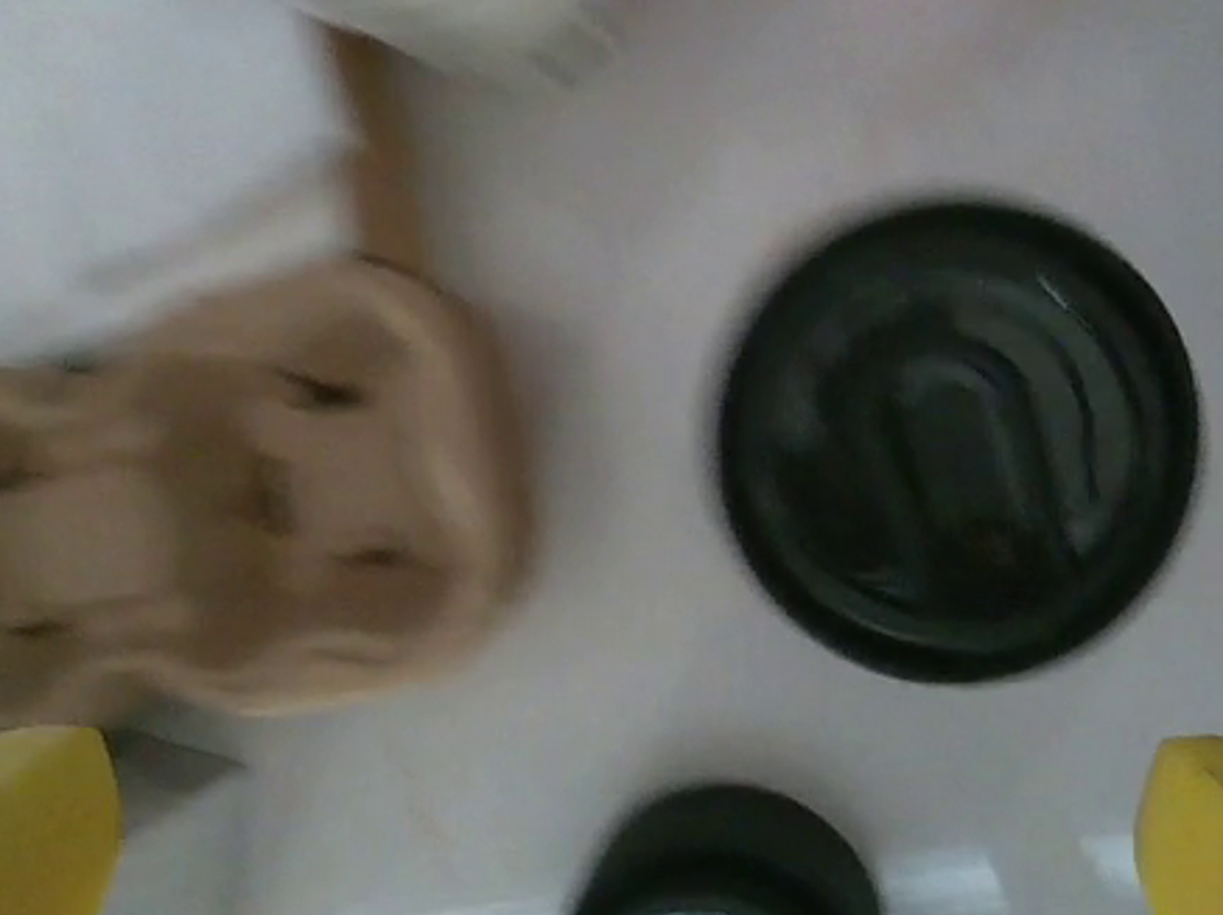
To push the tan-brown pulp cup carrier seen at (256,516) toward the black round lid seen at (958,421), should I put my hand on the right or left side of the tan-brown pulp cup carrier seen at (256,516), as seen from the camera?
Left.
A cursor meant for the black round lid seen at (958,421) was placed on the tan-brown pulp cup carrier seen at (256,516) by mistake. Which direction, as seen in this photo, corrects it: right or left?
Right.
